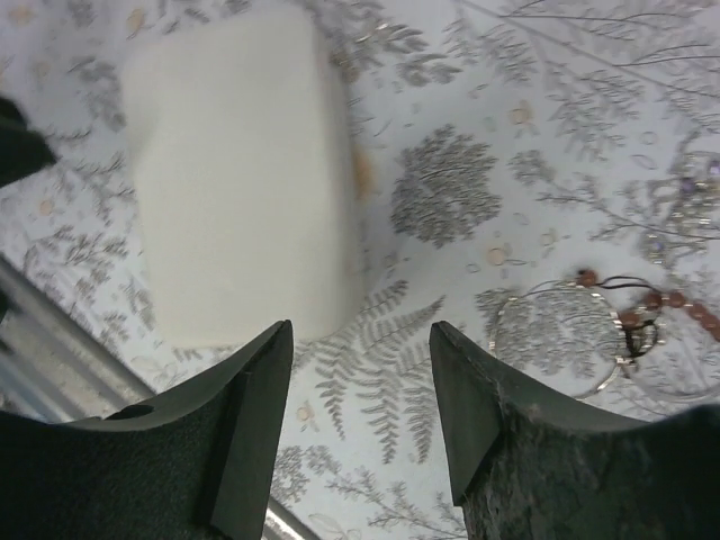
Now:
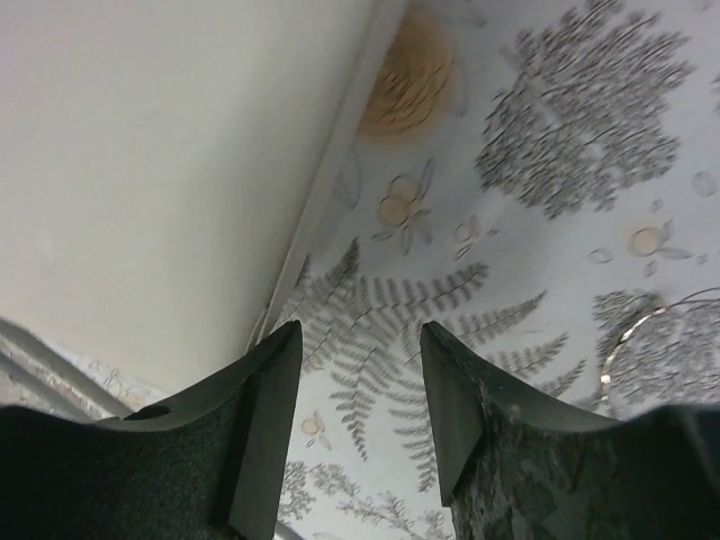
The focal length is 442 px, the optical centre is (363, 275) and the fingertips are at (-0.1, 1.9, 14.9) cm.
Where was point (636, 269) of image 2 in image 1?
[496, 274]
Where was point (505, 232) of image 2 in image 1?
[413, 258]
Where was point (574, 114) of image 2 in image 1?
[439, 187]
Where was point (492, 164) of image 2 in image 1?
[399, 219]
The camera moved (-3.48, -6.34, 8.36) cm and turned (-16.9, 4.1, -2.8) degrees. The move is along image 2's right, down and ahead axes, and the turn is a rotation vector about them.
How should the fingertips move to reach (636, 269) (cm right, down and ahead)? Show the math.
In image 1: (496, 274)
Lens distortion: small
Without the rotation = (496, 274) rotated by (16.9, -4.1, 2.8) degrees = (470, 147)
Shift in x = 470 − 636 = -166 px
Pixels from centre = 470 − 363 = 107 px
Depth = (focal length × move right − pixels from centre × move ahead) ÷ shift = (442 × (-3.48) − 107 × 8.36) ÷ (-166) = (-1538.16 − 894.52) ÷ (-166) = -2432.68 ÷ (-166) = 14.7 cm
Right of the camera = (x − centre x) × depth ÷ focal length = (636 − 363) × 14.7 ÷ 442 = 9.1 cm
Down from the camera = (y − centre y) × depth ÷ focal length = (269 − 275) × 14.7 ÷ 442 = -0.2 cm
From the fingertips = (right, down, depth) − fingertips = (9.1, -0.2, 14.7) − (-0.1, 1.9, 14.9) = (9.2, -2.1, -0.2) cm
Between the fingers? no
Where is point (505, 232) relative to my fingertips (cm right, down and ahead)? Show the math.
In image 1: (413, 258)
Lens distortion: small
Without the rotation = (413, 258) rotated by (16.9, -4.1, 2.8) degrees = (387, 124)
Shift in x = 387 − 505 = -118 px
Pixels from centre = 387 − 363 = 24 px
Depth = (focal length × move right − pixels from centre × move ahead) ÷ shift = (442 × (-3.48) − 24 × 8.36) ÷ (-118) = (-1538.16 − 200.64) ÷ (-118) = -1738.8 ÷ (-118) = 14.7 cm
Right of the camera = (x − centre x) × depth ÷ focal length = (505 − 363) × 14.7 ÷ 442 = 4.7 cm
Down from the camera = (y − centre y) × depth ÷ focal length = (232 − 275) × 14.7 ÷ 442 = -1.4 cm
From the fingertips = (right, down, depth) − fingertips = (4.7, -1.4, 14.7) − (-0.1, 1.9, 14.9) = (4.8, -3.3, -0.2) cm
Between the fingers? no
